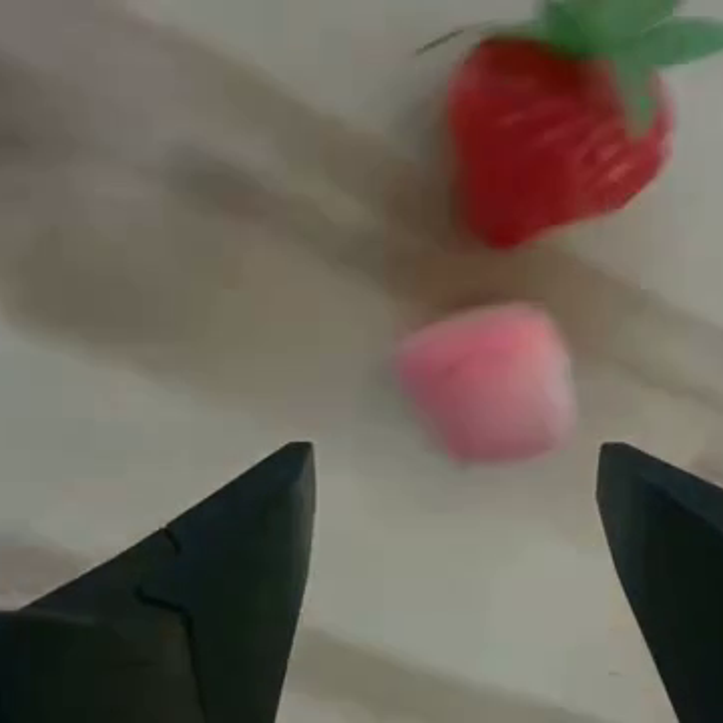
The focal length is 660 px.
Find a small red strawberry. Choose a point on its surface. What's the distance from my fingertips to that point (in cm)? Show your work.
Where the fingertips would meet: pixel (476, 473), depth ≈ 10.9 cm
Small red strawberry: pixel (561, 153), depth ≈ 8.8 cm
Ahead = object depth - fingertip depth = 8.8 - 10.9 = -2.1 cm
Right of the fingertips ≈ 0.9 cm
Down from the fingertips ≈ -4.7 cm
Total distance = sqrt(ahead^2 + right^2 + down^2) = sqrt((-2.1)^2 + 0.9^2 + (-4.7)^2) = 5.2 cm
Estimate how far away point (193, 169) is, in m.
0.110
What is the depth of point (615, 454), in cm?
10.3
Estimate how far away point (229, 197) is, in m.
0.112
